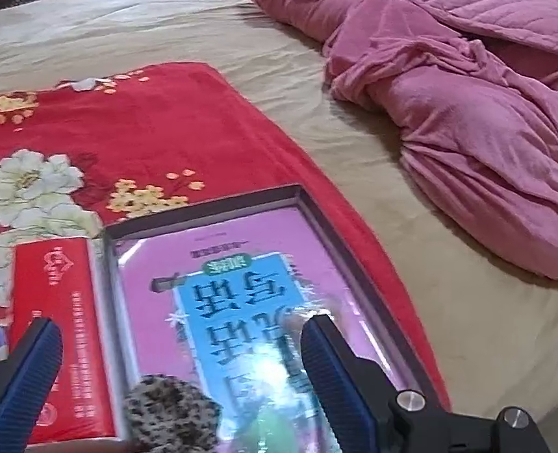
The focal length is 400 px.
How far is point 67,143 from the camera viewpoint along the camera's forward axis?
0.524 m

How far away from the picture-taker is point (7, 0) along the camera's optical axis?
4.330 ft

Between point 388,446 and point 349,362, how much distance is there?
0.094 ft

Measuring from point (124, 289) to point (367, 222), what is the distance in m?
0.279

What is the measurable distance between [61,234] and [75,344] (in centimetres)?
21.1

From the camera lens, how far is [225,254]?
40.0cm

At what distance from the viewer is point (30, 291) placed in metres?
0.250

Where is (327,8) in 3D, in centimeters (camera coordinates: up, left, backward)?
(47.7, -13.2, -79.2)

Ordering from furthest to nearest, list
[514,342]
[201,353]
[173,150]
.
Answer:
[173,150] > [514,342] > [201,353]

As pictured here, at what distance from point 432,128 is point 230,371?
14.86 inches

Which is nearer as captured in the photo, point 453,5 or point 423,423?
point 423,423

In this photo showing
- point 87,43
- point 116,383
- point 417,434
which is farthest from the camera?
point 87,43

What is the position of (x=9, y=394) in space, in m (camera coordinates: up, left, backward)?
(-0.040, 0.059, -0.070)

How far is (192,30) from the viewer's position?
3.092ft

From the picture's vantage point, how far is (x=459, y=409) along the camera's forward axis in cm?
31.0

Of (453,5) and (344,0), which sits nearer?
(453,5)

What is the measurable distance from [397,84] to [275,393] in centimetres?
43.9

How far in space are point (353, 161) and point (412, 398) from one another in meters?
0.497

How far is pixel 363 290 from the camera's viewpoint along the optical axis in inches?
14.50

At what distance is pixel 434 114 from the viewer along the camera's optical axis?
47.2cm

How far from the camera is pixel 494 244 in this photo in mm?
432

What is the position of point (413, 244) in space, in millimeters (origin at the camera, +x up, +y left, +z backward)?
(-21, -156, -442)

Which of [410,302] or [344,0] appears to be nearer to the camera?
[410,302]
